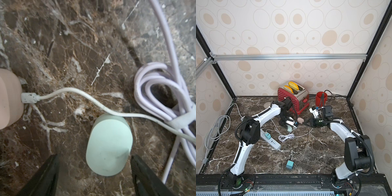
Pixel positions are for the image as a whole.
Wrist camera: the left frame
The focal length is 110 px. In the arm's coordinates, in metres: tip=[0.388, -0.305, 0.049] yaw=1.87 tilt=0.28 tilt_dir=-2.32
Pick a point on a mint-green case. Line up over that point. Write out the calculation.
Mint-green case: pixel (108, 144)
Going straight down, the gripper lands at: (95, 151)
Gap right in the picture ≈ 0.012 m
Gap up in the picture ≈ 0.009 m
Picture right, in the arm's axes = (cos(yaw), sin(yaw)) = (cos(1.87), sin(1.87)) = (-0.295, 0.956)
Picture up, in the arm's axes = (-sin(yaw), cos(yaw)) = (-0.956, -0.295)
Move = gap right × picture right + gap up × picture up = 0.012 × (-0.295, 0.956) + 0.009 × (-0.956, -0.295) = (-0.012, 0.009) m
Target = tip + move = (0.388, -0.305) + (-0.012, 0.009) = (0.376, -0.296) m
Length of the move = √((-0.012)² + 0.009²) = 0.015 m
Lined up before moving (within 0.02 m)? 0.015 < 0.02, so yes
